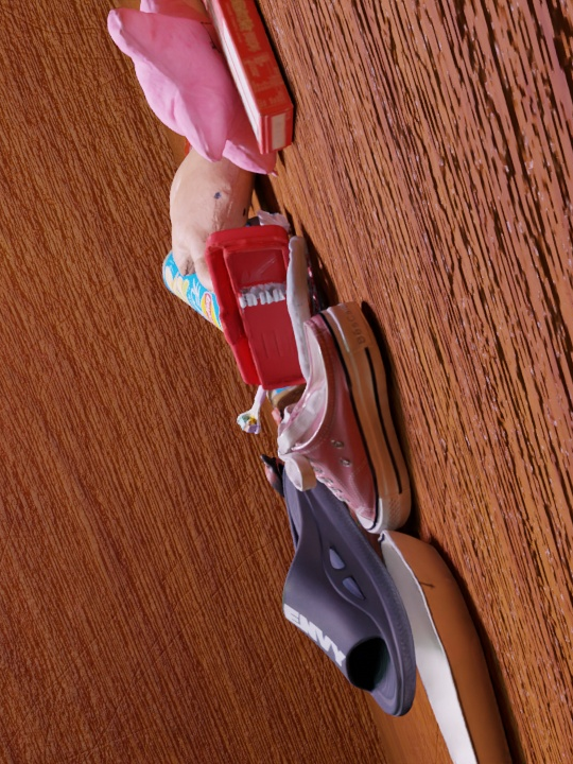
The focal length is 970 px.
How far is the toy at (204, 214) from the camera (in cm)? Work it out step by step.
Edges: (236, 165), (180, 272)
Physical size across the view: about 12.1 cm
Size in pixels = sqrt((236 - 180)^2 + (272 - 165)^2) = 121 px
Depth = focal length * physical size / size in pixels = 970 * 12.1 / 121 = 97.0 cm
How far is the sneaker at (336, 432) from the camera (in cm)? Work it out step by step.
Edges: (326, 308), (377, 533)
Physical size across the view: about 17.5 cm
Size in pixels = sqrt((377 - 326)^2 + (533 - 308)^2) = 231 px
Depth = focal length * physical size / size in pixels = 970 * 17.5 / 231 = 73.5 cm
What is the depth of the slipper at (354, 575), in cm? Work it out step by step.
Edges: (279, 490), (414, 695)
Physical size across the view: about 20.8 cm
Size in pixels = sqrt((414 - 279)^2 + (695 - 490)^2) = 245 px
Depth = focal length * physical size / size in pixels = 970 * 20.8 / 245 = 82.4 cm
